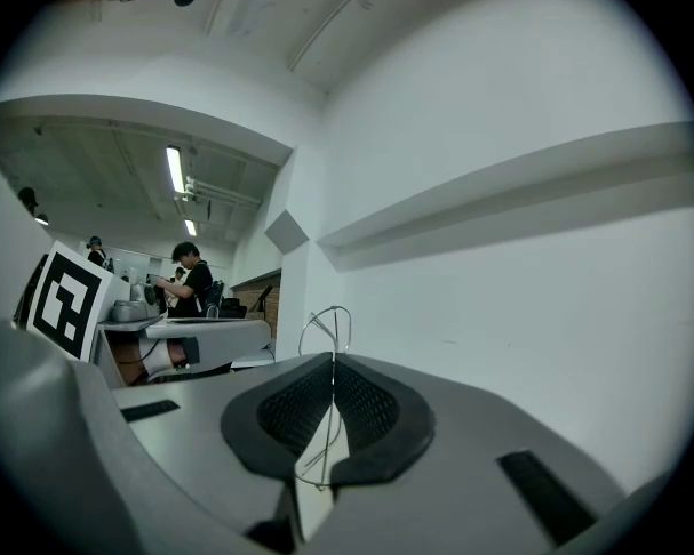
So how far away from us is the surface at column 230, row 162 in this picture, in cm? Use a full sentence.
The camera sees the surface at column 230, row 162 at a depth of 221.7 centimetres.

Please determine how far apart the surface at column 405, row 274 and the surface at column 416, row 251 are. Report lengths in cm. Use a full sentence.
A string stretched from the surface at column 405, row 274 to the surface at column 416, row 251 would measure 9.6 centimetres.

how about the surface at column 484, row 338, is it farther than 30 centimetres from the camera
yep

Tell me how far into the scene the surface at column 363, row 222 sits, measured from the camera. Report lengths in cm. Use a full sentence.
The distance between the lens and the surface at column 363, row 222 is 65.7 centimetres.

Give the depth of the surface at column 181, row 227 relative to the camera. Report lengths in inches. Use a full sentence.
The surface at column 181, row 227 appears at a camera distance of 152.9 inches.

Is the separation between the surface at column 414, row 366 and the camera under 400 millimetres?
nope

